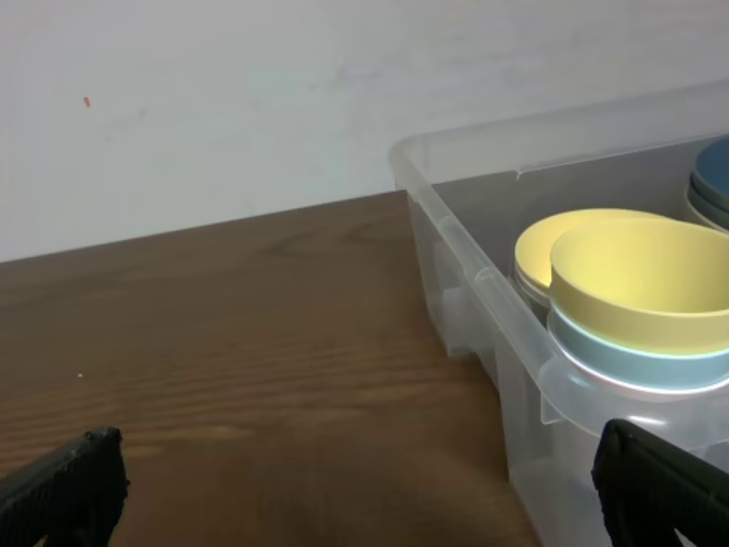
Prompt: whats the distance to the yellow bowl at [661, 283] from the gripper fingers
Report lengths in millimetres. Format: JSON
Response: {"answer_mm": 179}

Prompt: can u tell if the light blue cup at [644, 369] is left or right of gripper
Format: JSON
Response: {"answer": "right"}

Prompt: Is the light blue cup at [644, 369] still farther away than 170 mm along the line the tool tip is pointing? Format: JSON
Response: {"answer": false}

